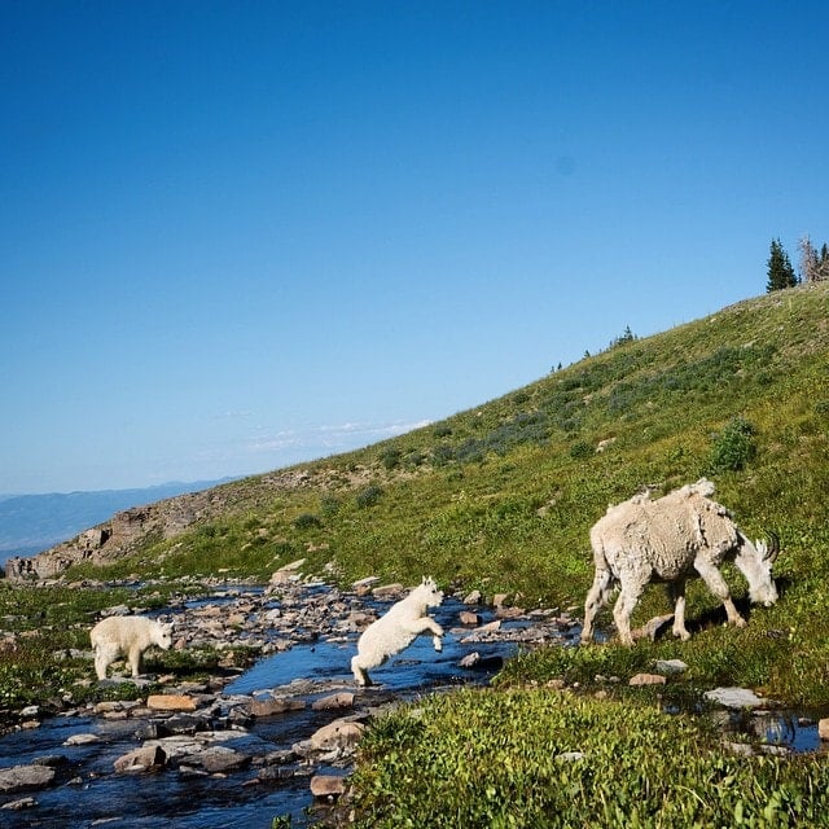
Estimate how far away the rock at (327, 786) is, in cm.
850.0
